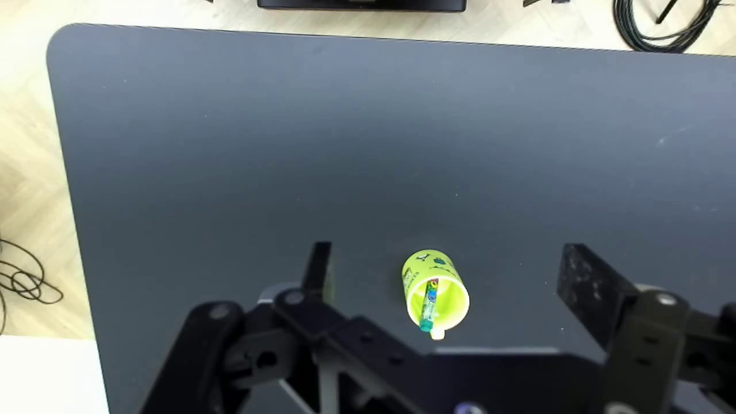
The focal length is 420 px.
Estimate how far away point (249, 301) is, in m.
0.689
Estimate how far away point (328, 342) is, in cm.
9.2
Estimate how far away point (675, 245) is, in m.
0.676
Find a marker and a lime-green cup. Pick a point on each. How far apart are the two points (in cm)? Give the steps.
Marker: at (430, 294), depth ≈ 60.6 cm
Lime-green cup: at (428, 266), depth ≈ 61.8 cm
Difference in the image plane ≈ 3.8 cm
Depth difference = 61.8 - 60.6 = 1.2 cm
Straight-line distance = √(difference in the image plane² + depth difference²) = √(3.8² + 1.2²) = 4.0 cm
